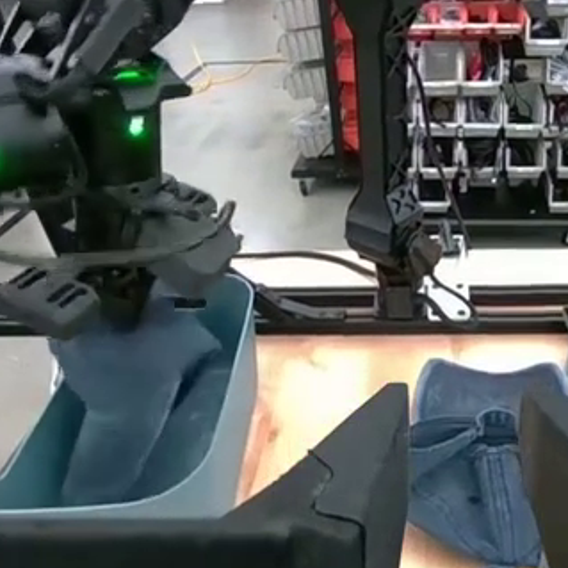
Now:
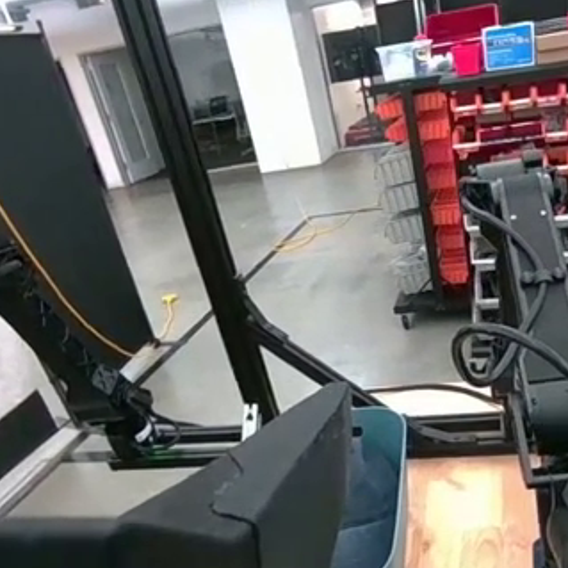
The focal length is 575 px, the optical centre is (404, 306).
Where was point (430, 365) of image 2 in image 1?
[324, 236]
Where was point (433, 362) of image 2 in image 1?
[328, 232]
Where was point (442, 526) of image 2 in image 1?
[295, 411]
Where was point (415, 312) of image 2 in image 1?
[315, 178]
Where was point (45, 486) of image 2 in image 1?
out of view
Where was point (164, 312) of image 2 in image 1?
hidden
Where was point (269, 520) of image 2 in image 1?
on the gripper
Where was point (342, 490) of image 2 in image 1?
on the gripper
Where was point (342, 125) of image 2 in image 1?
out of view
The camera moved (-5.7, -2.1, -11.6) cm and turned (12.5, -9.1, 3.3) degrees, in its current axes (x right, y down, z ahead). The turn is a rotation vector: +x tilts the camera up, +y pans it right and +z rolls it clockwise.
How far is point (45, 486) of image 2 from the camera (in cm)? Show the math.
Match in image 1: out of view, so can't triangulate
Estimated depth ≈ 238.1 cm
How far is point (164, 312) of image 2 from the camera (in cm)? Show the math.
Match in image 1: hidden, so can't triangulate
Estimated depth ≈ 362.9 cm
